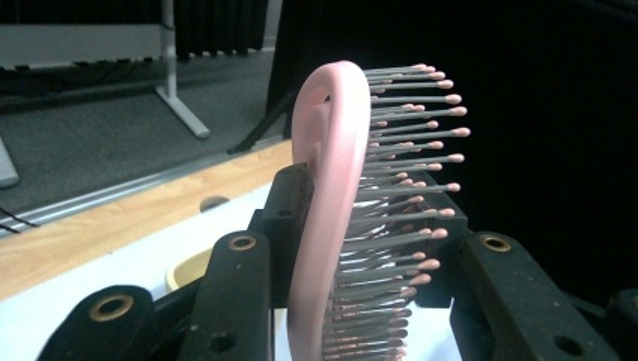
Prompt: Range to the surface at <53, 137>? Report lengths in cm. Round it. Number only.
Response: 135

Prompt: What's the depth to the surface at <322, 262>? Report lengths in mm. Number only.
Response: 65

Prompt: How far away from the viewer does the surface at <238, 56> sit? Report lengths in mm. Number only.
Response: 2419

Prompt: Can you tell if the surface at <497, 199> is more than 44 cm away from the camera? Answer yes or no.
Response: Yes

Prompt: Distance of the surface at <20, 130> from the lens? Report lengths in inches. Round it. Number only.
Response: 52

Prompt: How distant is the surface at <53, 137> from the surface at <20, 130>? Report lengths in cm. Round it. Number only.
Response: 13

